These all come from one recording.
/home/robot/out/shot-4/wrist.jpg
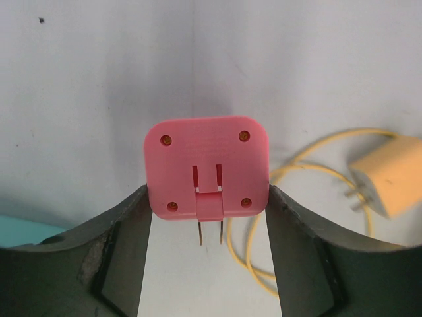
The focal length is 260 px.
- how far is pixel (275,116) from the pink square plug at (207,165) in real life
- About 0.081 meters, straight-line.
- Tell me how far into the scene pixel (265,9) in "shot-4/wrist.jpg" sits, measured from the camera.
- Pixel (265,9) in "shot-4/wrist.jpg" sits about 0.173 meters away.
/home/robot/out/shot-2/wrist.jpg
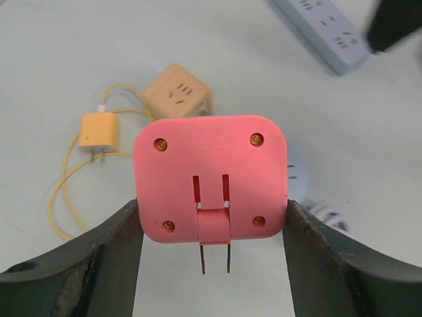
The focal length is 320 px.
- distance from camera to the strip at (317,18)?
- I'd say 0.394 meters.
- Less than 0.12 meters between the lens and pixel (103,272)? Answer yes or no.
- Yes.
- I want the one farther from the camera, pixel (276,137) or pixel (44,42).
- Pixel (44,42) is the farther one.
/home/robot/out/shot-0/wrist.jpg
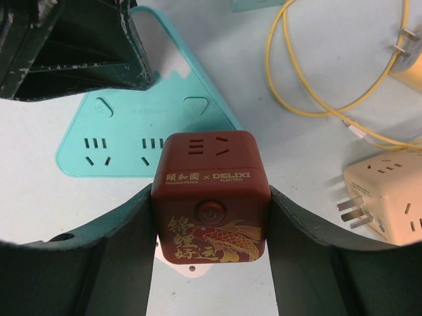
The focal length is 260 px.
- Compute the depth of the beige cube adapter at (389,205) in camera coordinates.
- Its depth is about 0.173 meters.
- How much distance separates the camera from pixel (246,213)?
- It's 0.119 meters away.
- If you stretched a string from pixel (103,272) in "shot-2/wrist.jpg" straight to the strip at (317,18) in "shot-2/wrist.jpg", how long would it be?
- Approximately 0.401 meters.
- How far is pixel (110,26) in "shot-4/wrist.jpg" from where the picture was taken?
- Looks like 0.167 meters.
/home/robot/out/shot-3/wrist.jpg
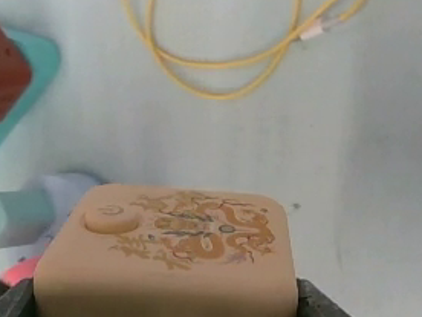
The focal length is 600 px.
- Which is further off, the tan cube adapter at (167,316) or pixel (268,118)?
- It would be pixel (268,118).
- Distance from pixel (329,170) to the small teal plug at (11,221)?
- Somewhere around 0.201 meters.
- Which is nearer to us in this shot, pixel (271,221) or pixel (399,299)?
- Pixel (271,221) is closer.
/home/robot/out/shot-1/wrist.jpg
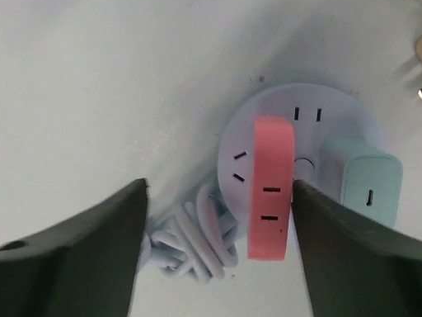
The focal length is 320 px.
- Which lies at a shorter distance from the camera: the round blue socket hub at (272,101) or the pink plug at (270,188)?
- Pretty sure it's the pink plug.
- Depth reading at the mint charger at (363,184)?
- Roughly 0.146 meters.
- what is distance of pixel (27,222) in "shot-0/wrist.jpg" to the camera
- Depth: 0.233 meters.
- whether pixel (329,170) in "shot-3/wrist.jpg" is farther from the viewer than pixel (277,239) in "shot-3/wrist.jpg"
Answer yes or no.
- Yes.
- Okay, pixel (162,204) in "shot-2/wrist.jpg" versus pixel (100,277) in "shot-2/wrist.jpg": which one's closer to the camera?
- Pixel (100,277) in "shot-2/wrist.jpg" is in front.
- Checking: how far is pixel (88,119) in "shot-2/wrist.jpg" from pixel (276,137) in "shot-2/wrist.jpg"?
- roughly 0.303 meters
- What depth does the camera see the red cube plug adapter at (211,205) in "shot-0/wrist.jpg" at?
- 0.114 meters from the camera.
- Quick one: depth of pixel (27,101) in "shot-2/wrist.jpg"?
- 0.427 meters or so.
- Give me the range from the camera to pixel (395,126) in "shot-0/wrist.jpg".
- It's 0.218 meters away.
